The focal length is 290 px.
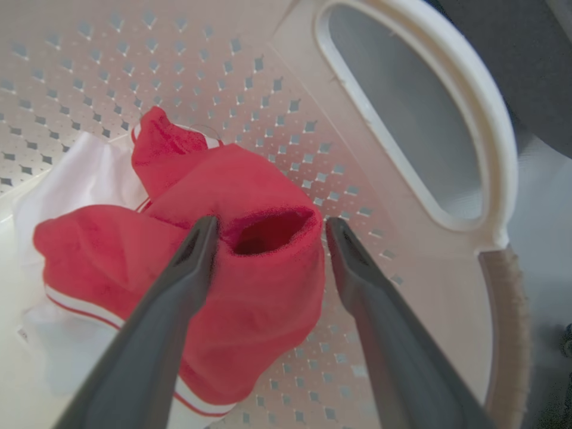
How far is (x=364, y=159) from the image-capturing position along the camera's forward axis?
0.393 ft

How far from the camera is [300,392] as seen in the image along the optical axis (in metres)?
0.15

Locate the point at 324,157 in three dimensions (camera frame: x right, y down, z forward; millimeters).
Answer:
(18, -27, 135)

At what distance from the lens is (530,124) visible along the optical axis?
0.28 meters

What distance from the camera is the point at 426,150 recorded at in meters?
0.32

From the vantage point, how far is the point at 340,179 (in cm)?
13.5

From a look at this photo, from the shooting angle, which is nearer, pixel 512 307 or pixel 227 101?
pixel 512 307

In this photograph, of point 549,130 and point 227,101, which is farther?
point 549,130

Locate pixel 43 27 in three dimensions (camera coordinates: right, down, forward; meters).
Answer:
(-0.099, -0.077, 0.111)

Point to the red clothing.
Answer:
(258, 286)

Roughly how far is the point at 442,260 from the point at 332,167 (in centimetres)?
6.0

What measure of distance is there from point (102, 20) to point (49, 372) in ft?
0.67

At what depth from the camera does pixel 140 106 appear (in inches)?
7.13

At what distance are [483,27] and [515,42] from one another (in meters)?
0.03

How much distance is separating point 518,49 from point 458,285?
0.25 meters

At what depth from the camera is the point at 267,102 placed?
139 millimetres

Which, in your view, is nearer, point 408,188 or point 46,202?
point 408,188

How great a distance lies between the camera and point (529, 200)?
360 millimetres
